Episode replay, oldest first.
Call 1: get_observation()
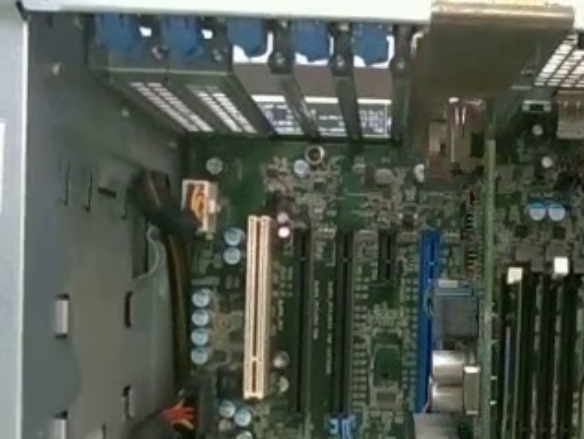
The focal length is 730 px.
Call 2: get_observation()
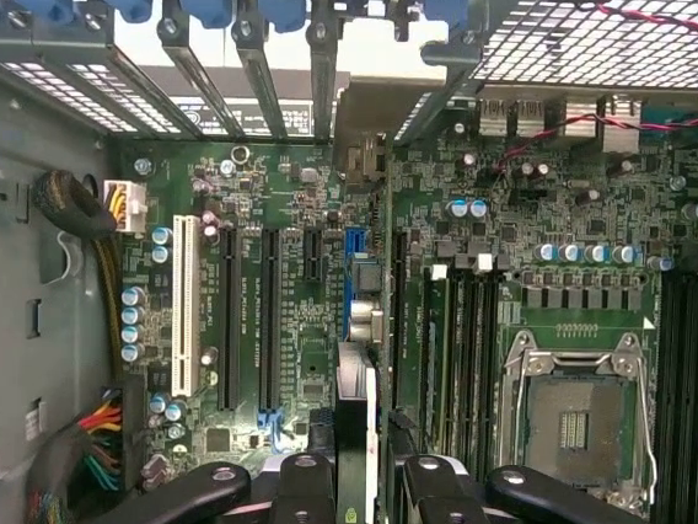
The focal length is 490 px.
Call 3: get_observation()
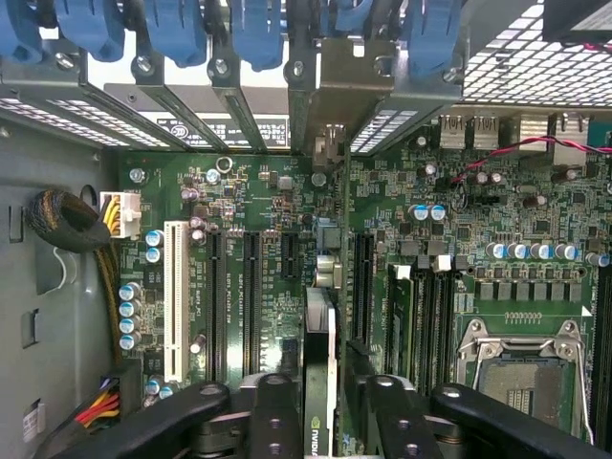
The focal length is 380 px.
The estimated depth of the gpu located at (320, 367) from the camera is 13.1 centimeters.
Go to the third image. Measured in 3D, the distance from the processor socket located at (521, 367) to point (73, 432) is 23.3 centimeters.
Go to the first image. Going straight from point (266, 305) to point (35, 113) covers 14.9 centimeters.
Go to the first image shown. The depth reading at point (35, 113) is 23.1 centimeters.
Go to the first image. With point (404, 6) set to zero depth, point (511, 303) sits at 13.1 centimeters.
